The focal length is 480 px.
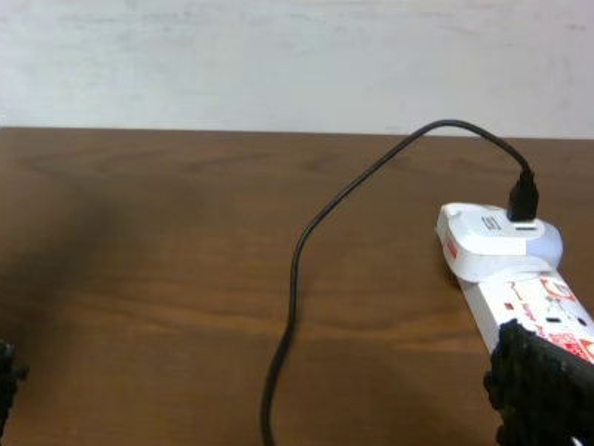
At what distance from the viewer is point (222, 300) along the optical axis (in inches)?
13.93

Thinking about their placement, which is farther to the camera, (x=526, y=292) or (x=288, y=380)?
(x=526, y=292)

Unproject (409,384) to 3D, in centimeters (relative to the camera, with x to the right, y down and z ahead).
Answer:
(6.6, 9.6, 30.1)

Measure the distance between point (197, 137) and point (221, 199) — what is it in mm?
158

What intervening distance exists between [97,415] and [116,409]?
0.036ft

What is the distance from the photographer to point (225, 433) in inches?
10.43

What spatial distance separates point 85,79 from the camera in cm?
58.5

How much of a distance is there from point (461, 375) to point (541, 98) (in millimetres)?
423

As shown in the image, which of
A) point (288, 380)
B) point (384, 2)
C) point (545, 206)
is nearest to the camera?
point (288, 380)

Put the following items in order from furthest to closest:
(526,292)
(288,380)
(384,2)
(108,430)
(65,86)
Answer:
(65,86)
(384,2)
(526,292)
(288,380)
(108,430)

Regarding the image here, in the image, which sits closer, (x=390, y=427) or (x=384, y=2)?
(x=390, y=427)

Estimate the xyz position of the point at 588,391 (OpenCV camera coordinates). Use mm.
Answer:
(42, 25, 76)

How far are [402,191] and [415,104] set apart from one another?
0.541 ft

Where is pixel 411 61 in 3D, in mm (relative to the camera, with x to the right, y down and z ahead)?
(131, -190, 575)

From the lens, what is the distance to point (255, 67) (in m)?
0.578

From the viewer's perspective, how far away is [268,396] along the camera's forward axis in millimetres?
287

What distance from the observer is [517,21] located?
55.2 cm

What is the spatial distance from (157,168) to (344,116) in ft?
0.800

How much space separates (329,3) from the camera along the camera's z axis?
54.0 cm

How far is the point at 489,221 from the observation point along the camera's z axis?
0.354 m

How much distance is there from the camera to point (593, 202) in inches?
19.15

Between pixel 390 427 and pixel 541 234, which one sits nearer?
pixel 390 427

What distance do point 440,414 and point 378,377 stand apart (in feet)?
0.128
